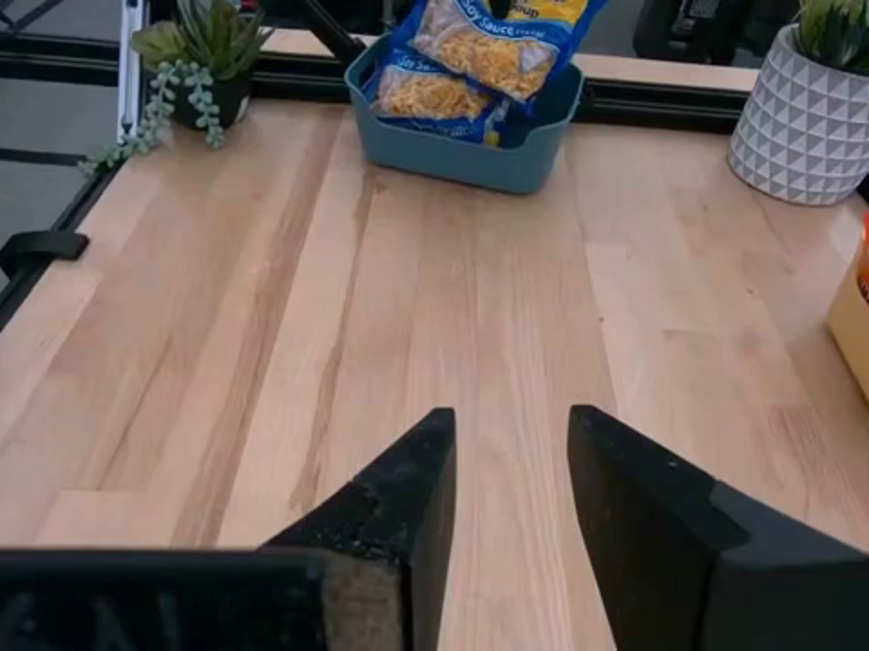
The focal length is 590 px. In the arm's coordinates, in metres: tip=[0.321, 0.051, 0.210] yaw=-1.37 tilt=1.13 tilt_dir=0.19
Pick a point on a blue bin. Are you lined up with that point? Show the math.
Blue bin: pixel (509, 169)
Where the gripper would land, going straight down: below the image
Gap right in the image ≈ 0.042 m
Gap up in the image ≈ 0.392 m
Image right, in the arm's axes = (cos(yaw), sin(yaw)) = (cos(-1.37), sin(-1.37)) = (0.199, -0.980)
Image up, in the arm's axes = (-sin(yaw), cos(yaw)) = (0.980, 0.199)
Move = gap right × image right + gap up × image up = 0.042 × (0.199, -0.980) + 0.392 × (0.980, 0.199) = (0.393, 0.037) m
Target = tip + move = (0.321, 0.051) + (0.393, 0.037) = (0.714, 0.088) m
Distance to move = √(0.393² + 0.037²) = 0.395 m
Lined up (within 0.02 m)? 0.395 ≥ 0.02, so no
